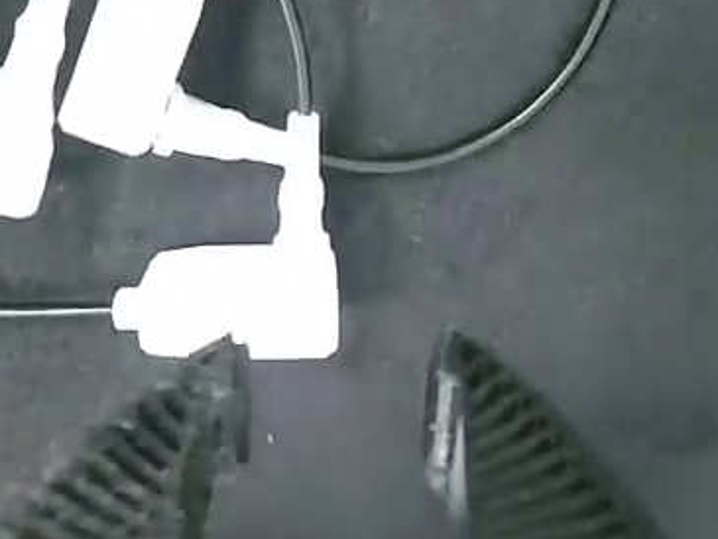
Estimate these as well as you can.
Query: Give me the depth of the white angled plug at (231, 299).
Result: Approx. 22.1cm.
Query: From where this photo was taken, how far away is the spot at (561, 174)?
Result: Approx. 23.4cm.
Query: Work out how far the spot at (237, 6) is from the camera's viewpoint.
Result: Approx. 21.4cm.
Query: Please tell me whether the spot at (240, 32) or the spot at (335, 437) is farther from the camera.
Result: The spot at (335, 437).
Query: How far from the camera would you say the spot at (329, 38) is?
Result: Approx. 21.7cm.
